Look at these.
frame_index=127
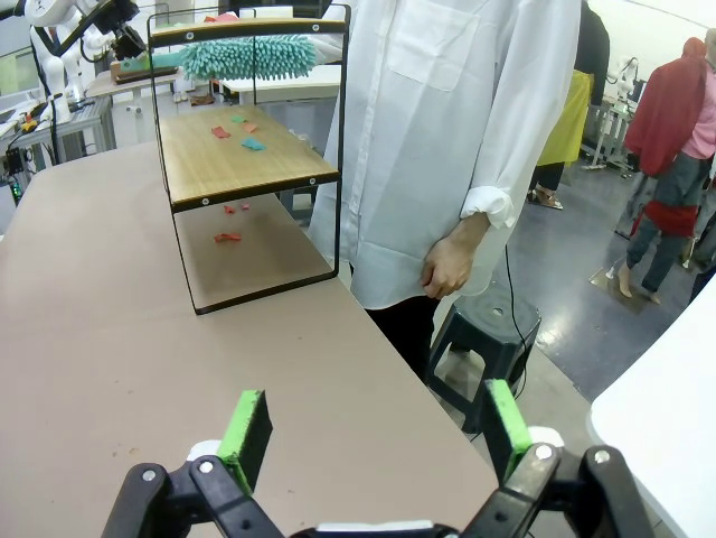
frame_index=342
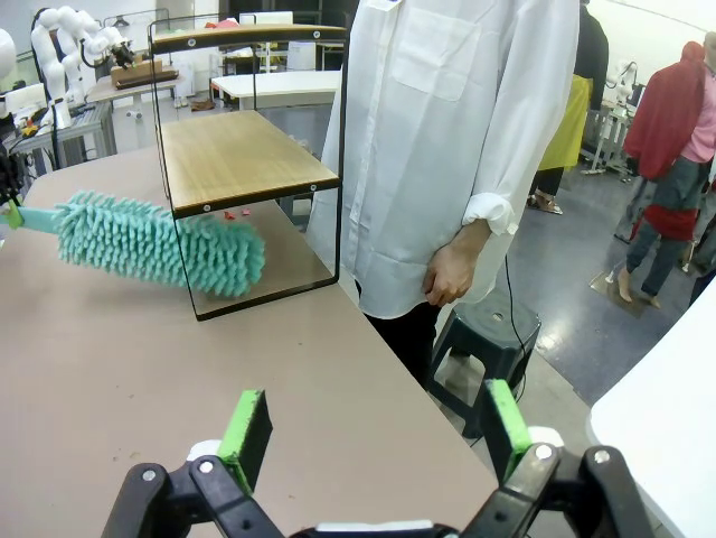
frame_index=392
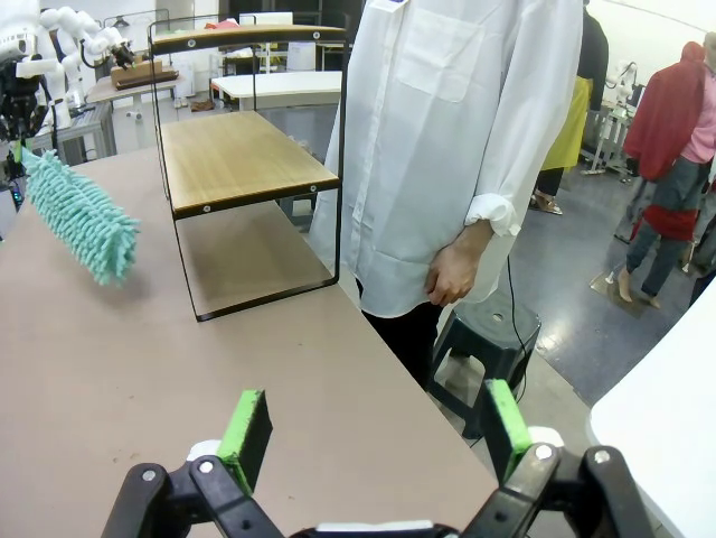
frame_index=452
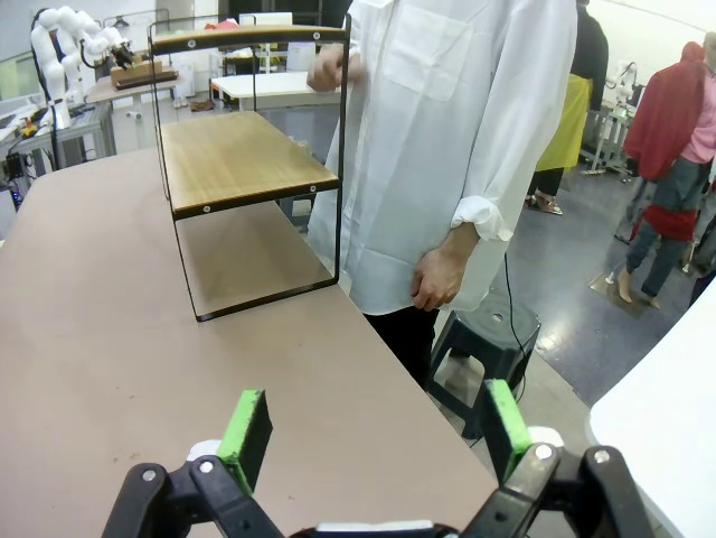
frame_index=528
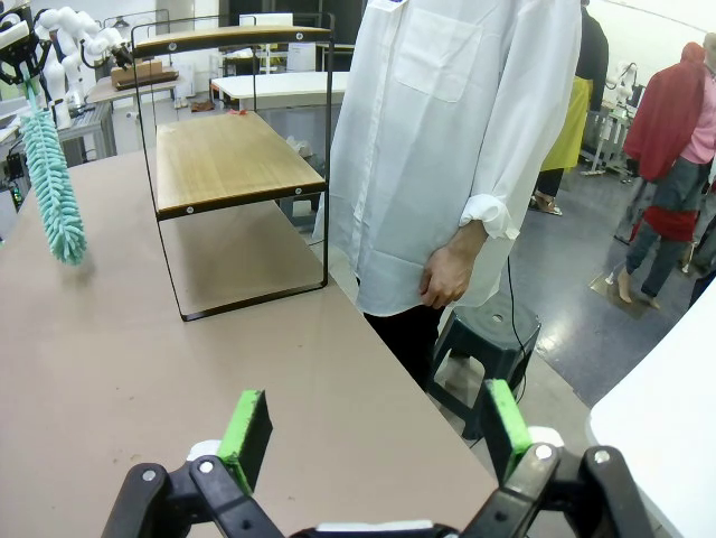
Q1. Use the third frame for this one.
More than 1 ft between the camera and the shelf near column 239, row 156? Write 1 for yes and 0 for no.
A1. 1

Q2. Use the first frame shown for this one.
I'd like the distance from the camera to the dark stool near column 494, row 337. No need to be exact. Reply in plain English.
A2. Roughly 4 ft from the viewpoint.

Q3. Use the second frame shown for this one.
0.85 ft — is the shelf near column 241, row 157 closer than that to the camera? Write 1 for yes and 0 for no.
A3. 0

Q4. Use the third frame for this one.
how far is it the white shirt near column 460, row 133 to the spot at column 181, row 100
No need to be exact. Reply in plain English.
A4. The distance is about 20 ft.

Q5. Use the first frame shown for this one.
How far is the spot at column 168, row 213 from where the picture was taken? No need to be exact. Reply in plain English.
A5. I'd say 2 ft.

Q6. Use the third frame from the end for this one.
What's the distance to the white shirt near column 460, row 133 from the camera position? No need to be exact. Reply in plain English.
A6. The camera is 2 ft from the white shirt near column 460, row 133.

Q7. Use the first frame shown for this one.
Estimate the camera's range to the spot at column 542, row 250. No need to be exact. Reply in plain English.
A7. Approximately 8 ft.

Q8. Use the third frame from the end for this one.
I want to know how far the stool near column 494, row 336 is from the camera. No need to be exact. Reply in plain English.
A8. Looks like 4 ft.

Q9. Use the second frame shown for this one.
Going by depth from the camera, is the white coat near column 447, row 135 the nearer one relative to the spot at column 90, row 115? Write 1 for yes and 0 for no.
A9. 1

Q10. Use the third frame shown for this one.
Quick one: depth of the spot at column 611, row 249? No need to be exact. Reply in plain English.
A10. 8 ft from the camera.

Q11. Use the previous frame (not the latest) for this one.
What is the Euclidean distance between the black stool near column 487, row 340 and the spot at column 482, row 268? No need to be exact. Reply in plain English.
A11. approx 2 ft

